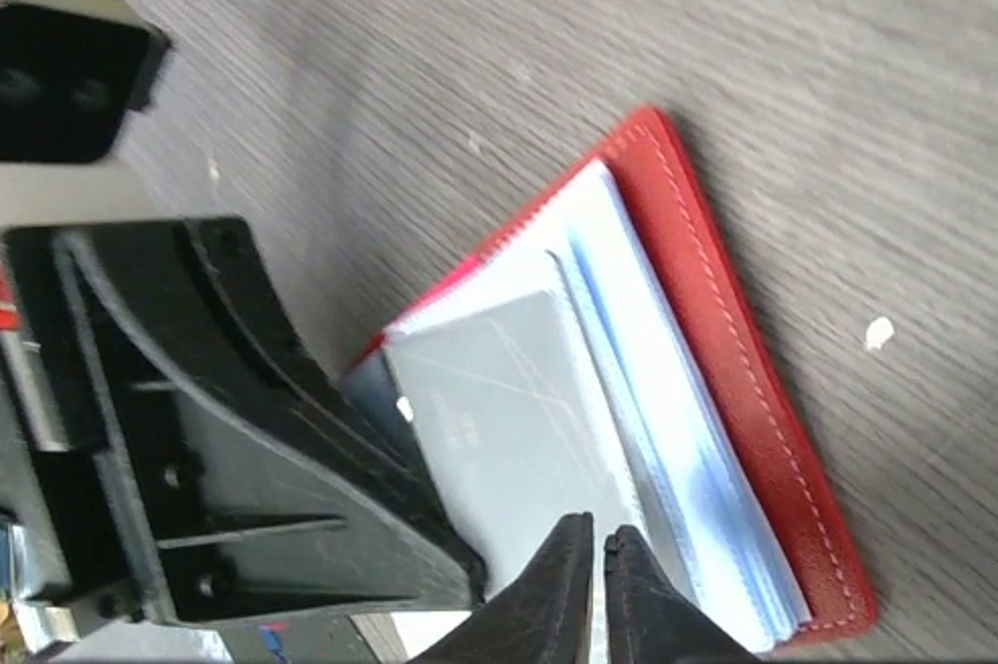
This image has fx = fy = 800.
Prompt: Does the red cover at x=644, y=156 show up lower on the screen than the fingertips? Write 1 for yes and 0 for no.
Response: 0

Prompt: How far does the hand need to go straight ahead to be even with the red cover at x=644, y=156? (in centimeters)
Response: About 5.3 centimeters

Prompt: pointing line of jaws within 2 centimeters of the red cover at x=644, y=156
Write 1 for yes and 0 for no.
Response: 0

